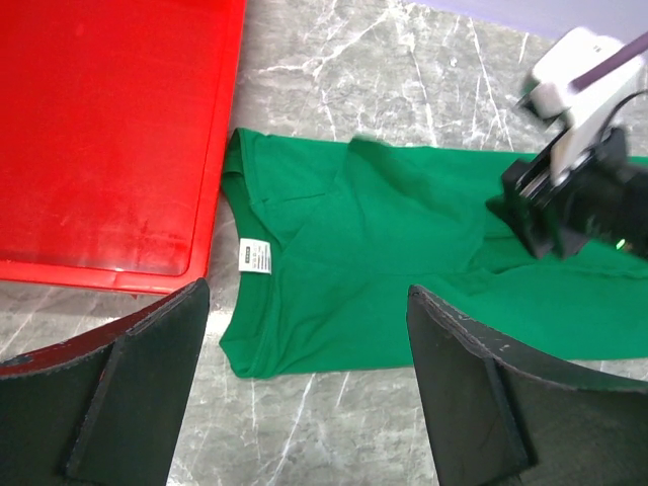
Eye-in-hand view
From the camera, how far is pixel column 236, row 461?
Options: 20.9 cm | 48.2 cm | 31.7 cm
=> 31.7 cm
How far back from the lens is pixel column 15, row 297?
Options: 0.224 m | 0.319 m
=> 0.319 m
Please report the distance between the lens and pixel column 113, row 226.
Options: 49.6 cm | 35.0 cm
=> 35.0 cm
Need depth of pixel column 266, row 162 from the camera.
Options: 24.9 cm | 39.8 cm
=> 39.8 cm
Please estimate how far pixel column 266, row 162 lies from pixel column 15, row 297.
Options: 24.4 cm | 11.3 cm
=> 24.4 cm
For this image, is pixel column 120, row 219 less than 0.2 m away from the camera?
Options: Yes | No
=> No
